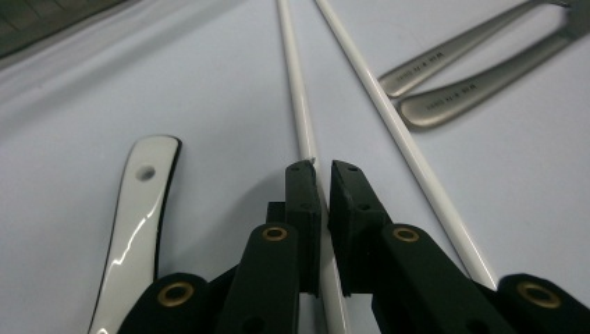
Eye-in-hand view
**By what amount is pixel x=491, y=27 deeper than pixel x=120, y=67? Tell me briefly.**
by 3.0 centimeters

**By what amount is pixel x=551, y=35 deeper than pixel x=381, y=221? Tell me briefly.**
by 8.8 centimeters

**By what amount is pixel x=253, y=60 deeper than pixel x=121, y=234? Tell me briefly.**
by 3.9 centimeters

